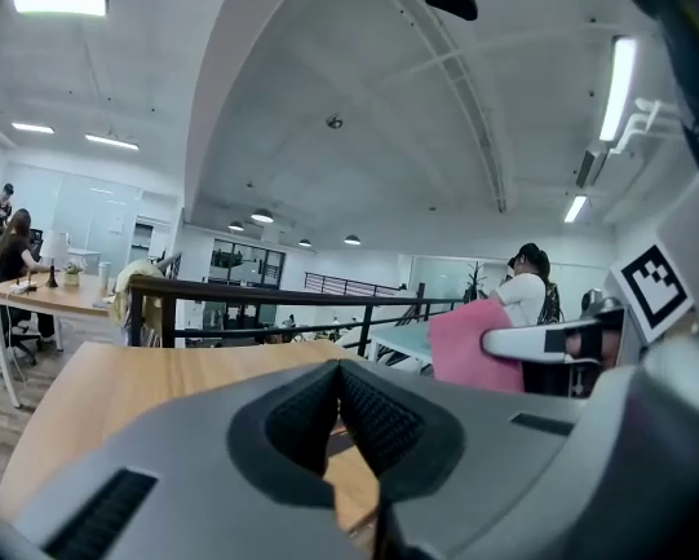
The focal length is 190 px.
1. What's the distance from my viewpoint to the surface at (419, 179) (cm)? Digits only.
370.1
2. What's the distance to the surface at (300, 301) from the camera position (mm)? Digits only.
1120
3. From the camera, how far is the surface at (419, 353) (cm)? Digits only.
122.3
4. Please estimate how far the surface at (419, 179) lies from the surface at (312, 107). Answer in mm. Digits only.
2566
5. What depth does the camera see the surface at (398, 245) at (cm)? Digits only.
549.0
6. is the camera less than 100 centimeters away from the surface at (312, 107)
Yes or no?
no
